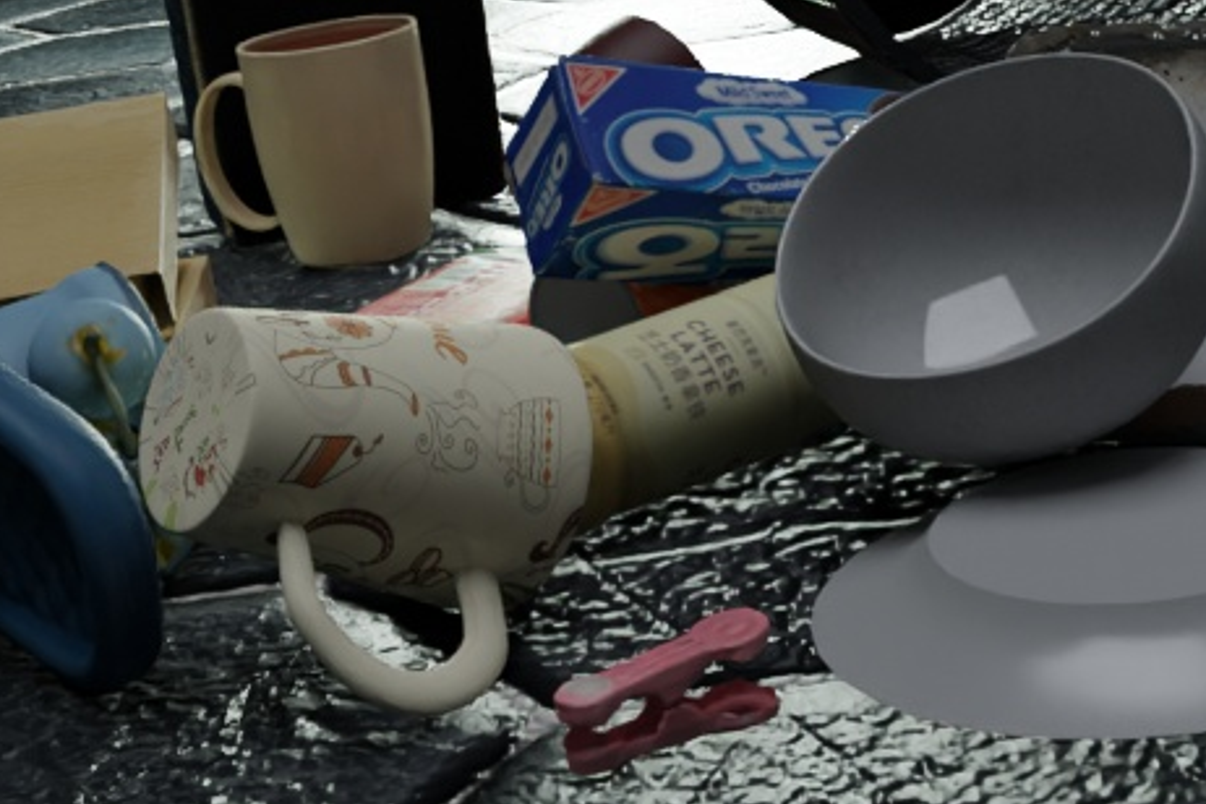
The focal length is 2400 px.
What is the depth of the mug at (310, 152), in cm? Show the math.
Edges: (317, 22), (317, 269)
Real size ~ 11.4 cm
Size in pixels = 269 - 22 = 247 px
Distance = focal length * real size / size in pixels = 2400 * 11.4 / 247 = 110.8 cm
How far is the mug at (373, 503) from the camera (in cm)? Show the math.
Edges: (137, 469), (594, 469)
Real size ~ 12.0 cm
Size in pixels = 594 - 137 = 457 px
Distance = focal length * real size / size in pixels = 2400 * 12.0 / 457 = 63.0 cm
